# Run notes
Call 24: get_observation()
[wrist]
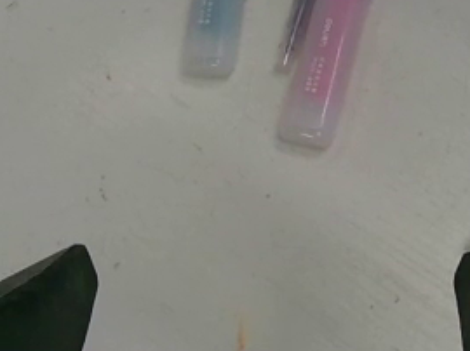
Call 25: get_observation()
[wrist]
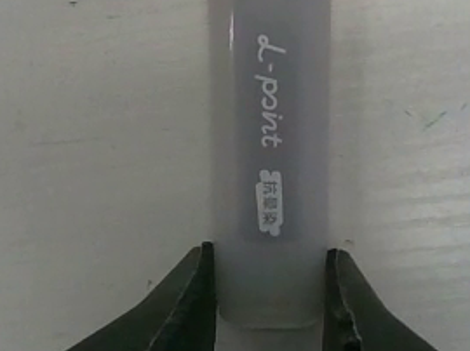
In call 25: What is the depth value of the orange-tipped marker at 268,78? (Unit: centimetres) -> From the lens, the orange-tipped marker at 268,78 is about 13.0 centimetres away.
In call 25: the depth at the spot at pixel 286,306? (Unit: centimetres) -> Relative to the camera, the spot at pixel 286,306 sits at a depth of 14.1 centimetres.
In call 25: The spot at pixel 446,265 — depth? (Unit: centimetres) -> The camera is separated from the spot at pixel 446,265 by 14.5 centimetres.
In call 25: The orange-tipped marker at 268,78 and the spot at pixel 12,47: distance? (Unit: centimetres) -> The estimated distance from the spot at pixel 12,47 to the orange-tipped marker at 268,78 is 5.5 centimetres.
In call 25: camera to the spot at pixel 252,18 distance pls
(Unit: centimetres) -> The depth at the spot at pixel 252,18 is 12.8 centimetres.
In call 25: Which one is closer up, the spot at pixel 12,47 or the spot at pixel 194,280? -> Between the spot at pixel 12,47 and the spot at pixel 194,280, the one more in the foreground is the spot at pixel 194,280.
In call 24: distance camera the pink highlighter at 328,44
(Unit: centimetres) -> The depth of the pink highlighter at 328,44 is 30.0 centimetres.
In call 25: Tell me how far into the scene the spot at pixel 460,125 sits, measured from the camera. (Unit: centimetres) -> The depth of the spot at pixel 460,125 is 14.0 centimetres.
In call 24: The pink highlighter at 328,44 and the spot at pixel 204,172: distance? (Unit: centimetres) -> In the real scene, the pink highlighter at 328,44 and the spot at pixel 204,172 are separated by 7.9 centimetres, point to point.
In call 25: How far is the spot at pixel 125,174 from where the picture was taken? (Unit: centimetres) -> The photo places the spot at pixel 125,174 at a depth of 14.9 centimetres.
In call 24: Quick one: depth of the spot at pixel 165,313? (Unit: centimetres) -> The camera's distance to the spot at pixel 165,313 comes out to 29.2 centimetres.
